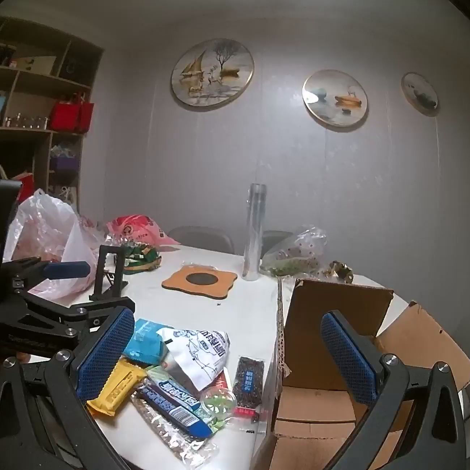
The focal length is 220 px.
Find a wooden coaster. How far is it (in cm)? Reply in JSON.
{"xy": [192, 280], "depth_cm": 64.8}
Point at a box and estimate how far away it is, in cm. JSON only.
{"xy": [315, 418], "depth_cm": 21.3}
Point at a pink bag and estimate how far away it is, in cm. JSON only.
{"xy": [136, 227], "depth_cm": 83.8}
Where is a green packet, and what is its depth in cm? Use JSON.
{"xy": [172, 389], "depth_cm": 25.1}
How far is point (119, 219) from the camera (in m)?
0.884
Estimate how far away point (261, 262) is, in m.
0.796
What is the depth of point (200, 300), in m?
0.546
